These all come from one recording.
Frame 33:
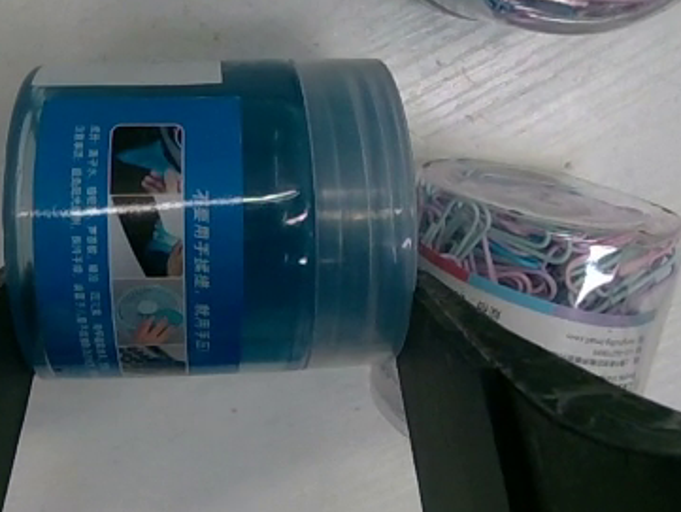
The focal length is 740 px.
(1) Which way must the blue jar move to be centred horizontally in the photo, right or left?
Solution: right
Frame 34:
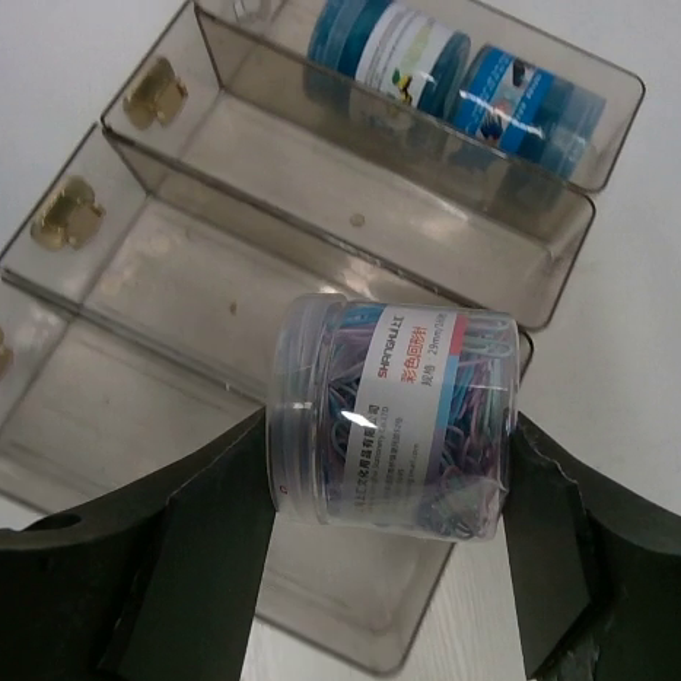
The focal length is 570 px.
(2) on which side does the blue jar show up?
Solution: right
